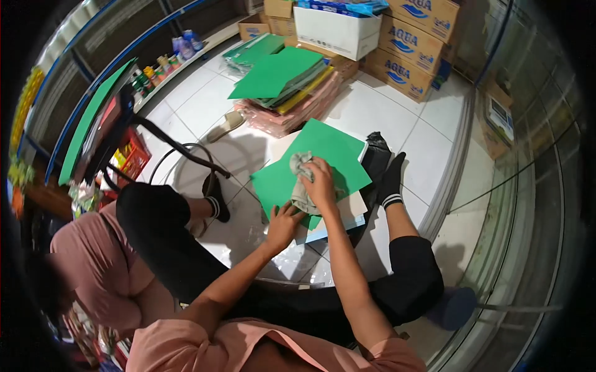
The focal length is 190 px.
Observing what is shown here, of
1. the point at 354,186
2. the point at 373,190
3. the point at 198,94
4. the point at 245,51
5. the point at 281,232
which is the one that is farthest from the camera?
the point at 198,94

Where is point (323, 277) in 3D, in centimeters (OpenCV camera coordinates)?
(7.5, 33.1, 56.9)

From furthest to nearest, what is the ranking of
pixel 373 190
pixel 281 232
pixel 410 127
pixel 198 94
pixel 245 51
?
1. pixel 198 94
2. pixel 245 51
3. pixel 410 127
4. pixel 373 190
5. pixel 281 232

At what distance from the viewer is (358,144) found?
2.005 ft

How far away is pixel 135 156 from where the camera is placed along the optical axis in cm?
79.6

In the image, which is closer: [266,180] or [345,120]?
[266,180]

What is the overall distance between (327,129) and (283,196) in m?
0.273

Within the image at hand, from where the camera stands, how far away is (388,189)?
2.011 feet

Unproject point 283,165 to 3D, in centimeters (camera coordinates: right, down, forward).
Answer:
(-5.1, -3.8, 59.0)

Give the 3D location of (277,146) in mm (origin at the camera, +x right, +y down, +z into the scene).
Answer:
(-97, -132, 804)

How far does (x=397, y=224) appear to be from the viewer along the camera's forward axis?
0.520 m

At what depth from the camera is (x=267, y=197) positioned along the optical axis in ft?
1.857

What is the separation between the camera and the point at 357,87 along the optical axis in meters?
0.880

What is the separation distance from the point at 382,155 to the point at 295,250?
471mm

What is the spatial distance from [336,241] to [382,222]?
0.274m

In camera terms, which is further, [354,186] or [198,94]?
[198,94]

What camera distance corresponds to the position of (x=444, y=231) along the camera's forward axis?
1.465 ft

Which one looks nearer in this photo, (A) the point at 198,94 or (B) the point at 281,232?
(B) the point at 281,232

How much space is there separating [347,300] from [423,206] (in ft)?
1.641

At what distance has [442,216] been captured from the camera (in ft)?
1.535

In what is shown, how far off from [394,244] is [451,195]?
0.263m

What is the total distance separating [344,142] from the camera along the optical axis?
615mm

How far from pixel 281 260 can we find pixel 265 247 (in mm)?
231
